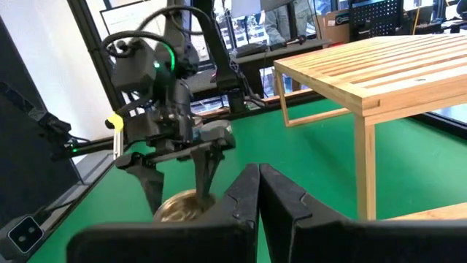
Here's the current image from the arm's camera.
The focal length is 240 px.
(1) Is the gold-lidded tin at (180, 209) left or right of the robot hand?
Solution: left
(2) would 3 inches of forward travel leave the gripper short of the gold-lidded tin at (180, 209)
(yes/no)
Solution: yes
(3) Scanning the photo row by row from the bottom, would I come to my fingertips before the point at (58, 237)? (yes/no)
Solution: no
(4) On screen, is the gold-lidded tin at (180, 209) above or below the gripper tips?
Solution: below
